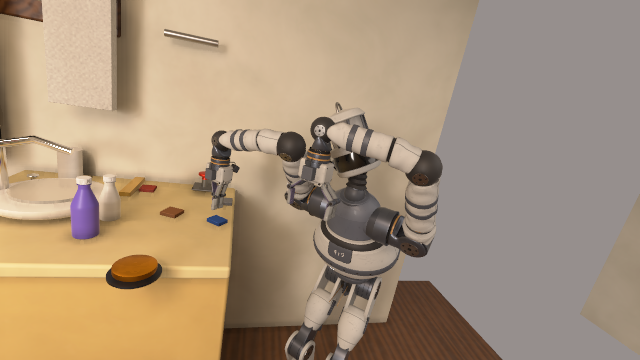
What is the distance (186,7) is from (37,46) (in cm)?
57.3

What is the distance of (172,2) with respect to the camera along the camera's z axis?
1.21m

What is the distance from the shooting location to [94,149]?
4.266 feet

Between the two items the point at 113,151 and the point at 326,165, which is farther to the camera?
the point at 113,151

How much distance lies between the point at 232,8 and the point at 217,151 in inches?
26.89

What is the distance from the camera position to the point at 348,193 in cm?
98.0

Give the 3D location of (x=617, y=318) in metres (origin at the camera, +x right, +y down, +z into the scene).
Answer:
(2.291, 1.067, 2.319)

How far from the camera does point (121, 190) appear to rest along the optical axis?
119.5cm

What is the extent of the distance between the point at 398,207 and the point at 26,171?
176.9 cm

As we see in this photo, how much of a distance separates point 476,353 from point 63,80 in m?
2.54

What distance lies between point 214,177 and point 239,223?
60.6 cm

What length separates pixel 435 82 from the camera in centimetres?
158.4

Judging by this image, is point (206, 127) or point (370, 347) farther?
point (370, 347)

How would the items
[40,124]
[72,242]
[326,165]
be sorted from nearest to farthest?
[326,165]
[72,242]
[40,124]

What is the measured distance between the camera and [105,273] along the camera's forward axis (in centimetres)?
78.4

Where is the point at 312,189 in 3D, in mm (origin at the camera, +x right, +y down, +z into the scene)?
(-28, 35, 1118)

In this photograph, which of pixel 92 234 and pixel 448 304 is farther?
pixel 448 304

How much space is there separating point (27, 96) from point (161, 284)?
3.265 feet

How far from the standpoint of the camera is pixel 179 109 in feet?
4.37

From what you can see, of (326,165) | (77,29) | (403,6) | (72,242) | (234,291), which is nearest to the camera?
(326,165)

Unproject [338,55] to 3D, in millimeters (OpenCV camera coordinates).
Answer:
(87, -588, 1423)

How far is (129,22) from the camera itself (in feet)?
3.91

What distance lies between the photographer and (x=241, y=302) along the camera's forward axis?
171.4 centimetres
